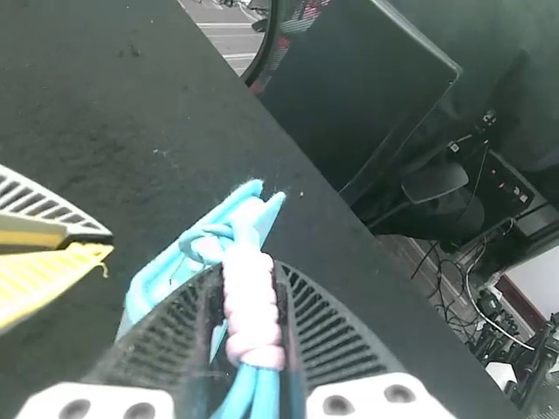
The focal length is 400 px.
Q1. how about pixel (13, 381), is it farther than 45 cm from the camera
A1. No

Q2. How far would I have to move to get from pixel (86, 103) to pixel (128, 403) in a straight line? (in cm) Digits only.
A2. 45

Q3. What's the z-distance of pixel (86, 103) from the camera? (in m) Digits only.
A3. 0.45

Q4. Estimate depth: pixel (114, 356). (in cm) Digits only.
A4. 9

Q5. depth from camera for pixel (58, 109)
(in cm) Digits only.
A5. 43

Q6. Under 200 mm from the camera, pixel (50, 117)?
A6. No

